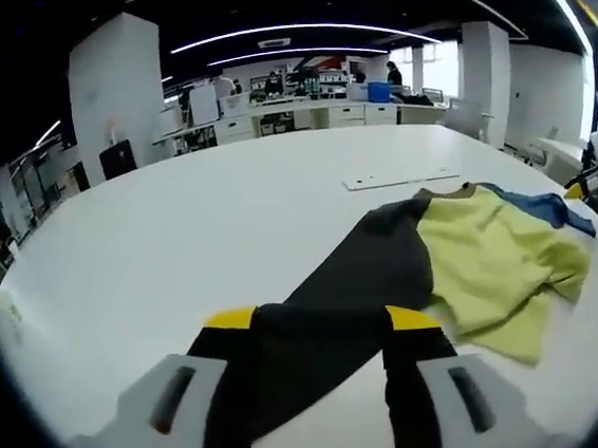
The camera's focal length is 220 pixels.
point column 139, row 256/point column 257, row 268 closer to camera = point column 257, row 268
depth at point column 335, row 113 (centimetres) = 200
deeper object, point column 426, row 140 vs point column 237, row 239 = point column 426, row 140
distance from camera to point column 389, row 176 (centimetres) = 43
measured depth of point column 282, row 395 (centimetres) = 14
